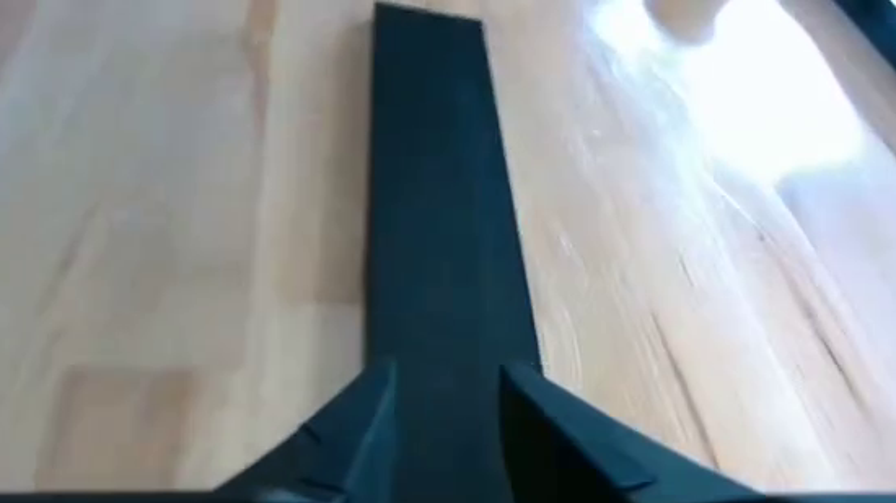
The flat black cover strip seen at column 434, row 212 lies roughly 85 mm from the fingertips.
